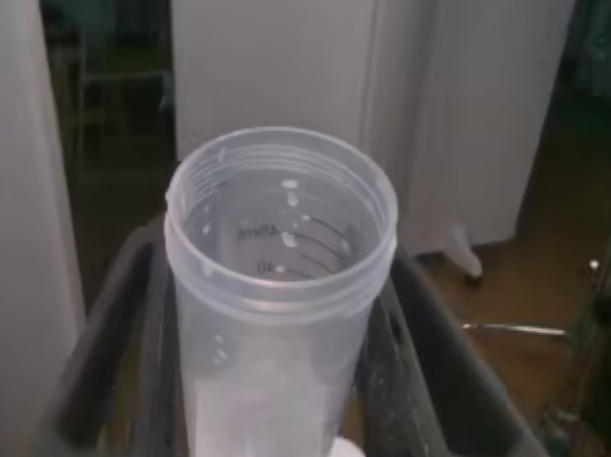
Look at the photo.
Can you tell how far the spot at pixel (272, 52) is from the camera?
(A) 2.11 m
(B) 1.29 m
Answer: (B)
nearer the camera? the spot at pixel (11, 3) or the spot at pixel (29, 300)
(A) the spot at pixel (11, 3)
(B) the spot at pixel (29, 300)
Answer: (A)
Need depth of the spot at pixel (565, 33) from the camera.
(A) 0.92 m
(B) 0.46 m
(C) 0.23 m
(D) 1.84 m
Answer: (D)
